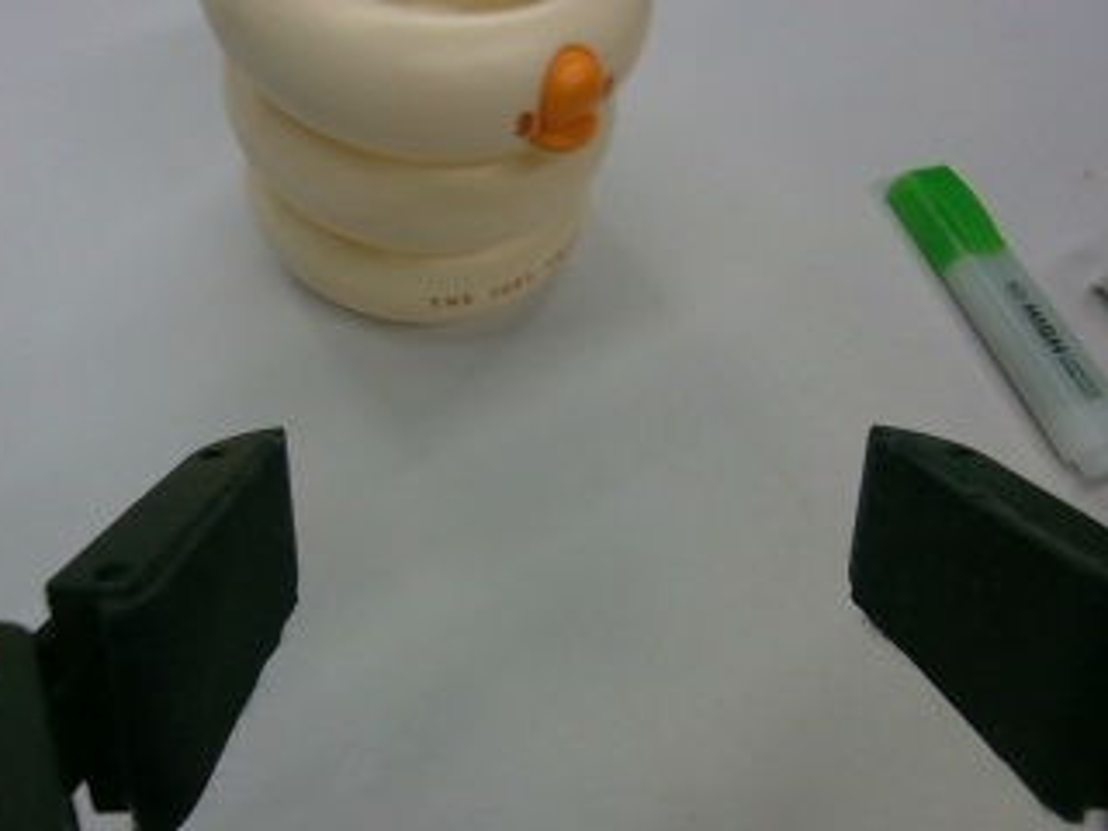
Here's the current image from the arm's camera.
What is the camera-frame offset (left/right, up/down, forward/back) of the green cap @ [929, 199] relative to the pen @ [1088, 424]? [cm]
2.9 left / 7.9 up / 3.6 forward

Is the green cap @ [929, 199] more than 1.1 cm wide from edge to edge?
yes

